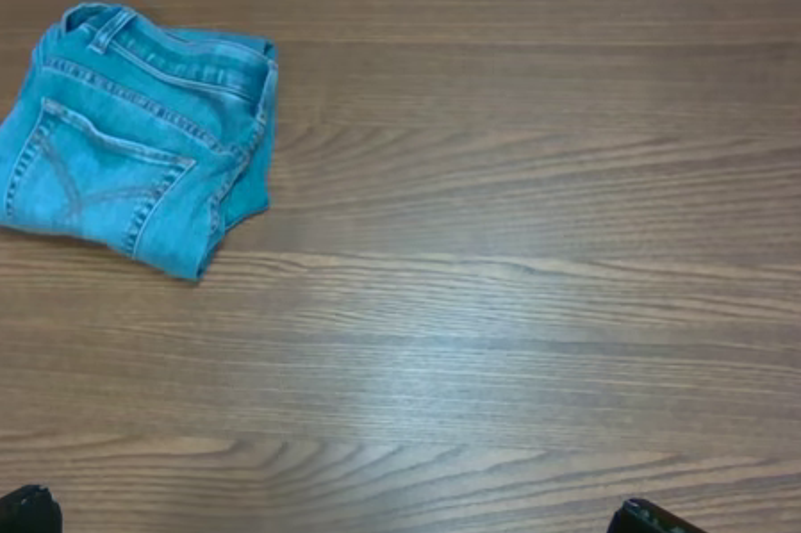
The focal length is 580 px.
Question: Do you know how wide the jeans is (centimetres)? Answer in JSON.
Answer: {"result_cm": 21.0}

